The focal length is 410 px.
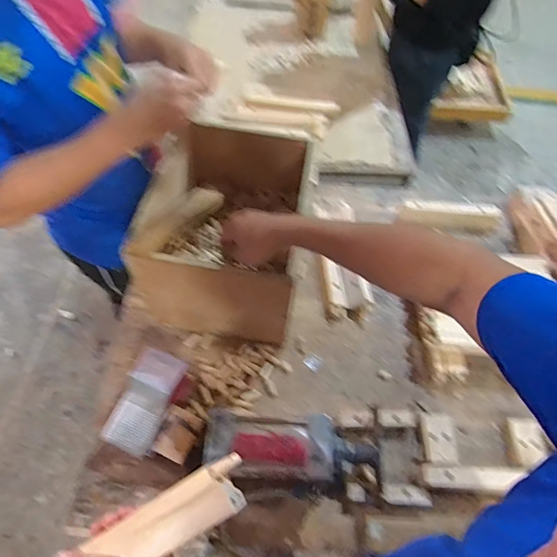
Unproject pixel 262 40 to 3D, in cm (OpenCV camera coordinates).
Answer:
(-5.2, -79.0, 135.7)

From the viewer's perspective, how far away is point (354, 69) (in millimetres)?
1261

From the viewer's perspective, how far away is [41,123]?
1.905 ft

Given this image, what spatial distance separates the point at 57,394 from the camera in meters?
1.489

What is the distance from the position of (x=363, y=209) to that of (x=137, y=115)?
600 mm

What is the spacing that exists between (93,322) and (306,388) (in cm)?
112.7

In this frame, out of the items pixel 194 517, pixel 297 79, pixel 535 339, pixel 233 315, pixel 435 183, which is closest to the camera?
pixel 535 339

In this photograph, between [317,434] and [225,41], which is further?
[225,41]

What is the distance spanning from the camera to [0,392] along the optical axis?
1488 millimetres

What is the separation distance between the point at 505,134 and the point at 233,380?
2393mm

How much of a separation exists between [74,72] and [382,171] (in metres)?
0.730

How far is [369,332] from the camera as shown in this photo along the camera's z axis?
0.825 meters

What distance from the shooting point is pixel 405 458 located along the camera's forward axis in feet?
2.299

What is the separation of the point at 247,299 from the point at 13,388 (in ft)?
4.226

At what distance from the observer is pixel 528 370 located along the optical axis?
0.355 metres

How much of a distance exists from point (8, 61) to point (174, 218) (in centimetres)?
28.8

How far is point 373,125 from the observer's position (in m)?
1.126

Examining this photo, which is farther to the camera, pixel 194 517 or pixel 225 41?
pixel 225 41

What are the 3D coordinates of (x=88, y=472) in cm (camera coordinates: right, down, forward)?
(-30.3, 31.1, 65.5)

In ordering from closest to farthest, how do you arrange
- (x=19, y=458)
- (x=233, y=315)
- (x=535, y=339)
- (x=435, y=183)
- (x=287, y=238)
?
(x=535, y=339) < (x=287, y=238) < (x=233, y=315) < (x=19, y=458) < (x=435, y=183)

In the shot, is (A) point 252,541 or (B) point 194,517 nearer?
(B) point 194,517

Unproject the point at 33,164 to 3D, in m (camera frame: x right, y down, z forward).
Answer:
(-0.330, -0.154, 0.551)

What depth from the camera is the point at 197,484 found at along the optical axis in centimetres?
44.5
